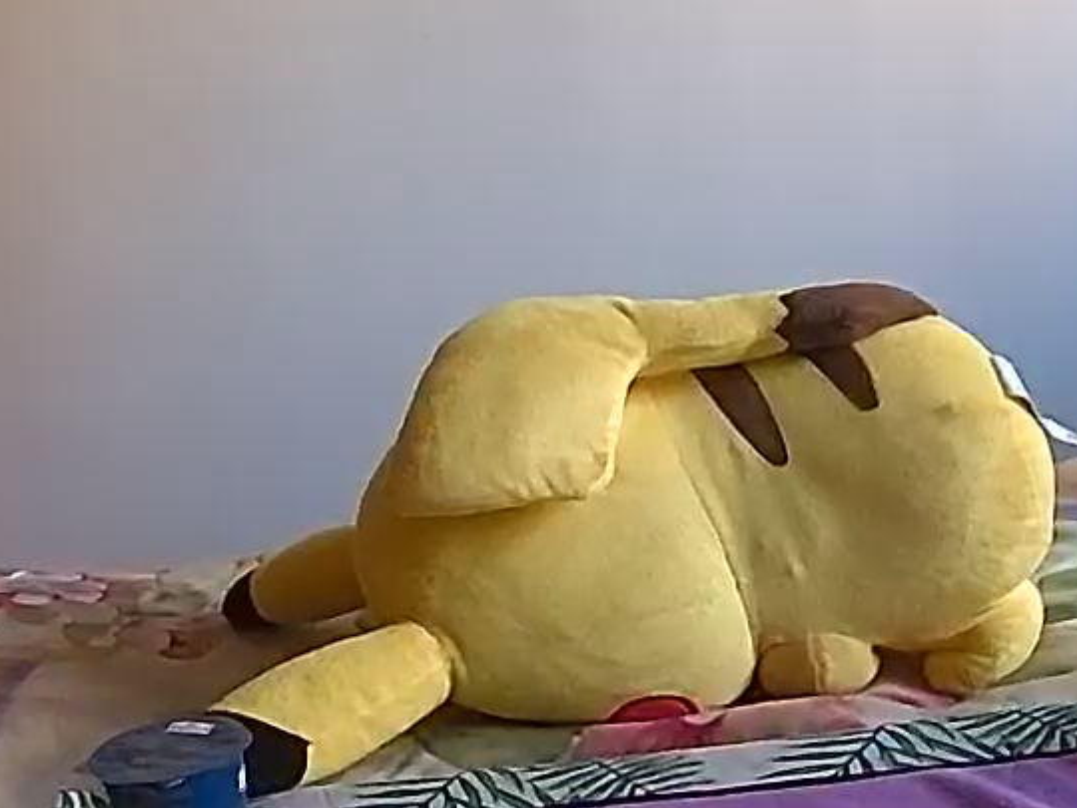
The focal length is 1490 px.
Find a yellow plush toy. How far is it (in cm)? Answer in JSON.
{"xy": [709, 497], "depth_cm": 79.2}
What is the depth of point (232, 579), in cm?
105.7
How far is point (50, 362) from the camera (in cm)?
180.8
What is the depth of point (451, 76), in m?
1.726
